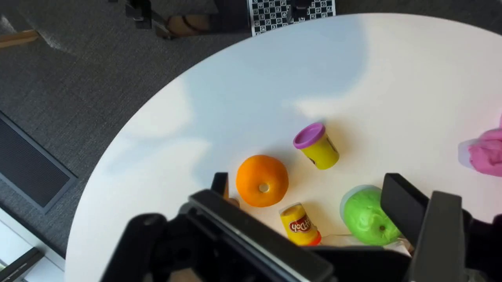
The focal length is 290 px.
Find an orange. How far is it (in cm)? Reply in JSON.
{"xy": [262, 182], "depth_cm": 39.6}
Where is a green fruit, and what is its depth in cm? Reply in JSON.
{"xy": [371, 227], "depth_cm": 39.1}
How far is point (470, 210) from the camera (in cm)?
44.7
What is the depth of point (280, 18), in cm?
69.9
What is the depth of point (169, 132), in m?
0.443
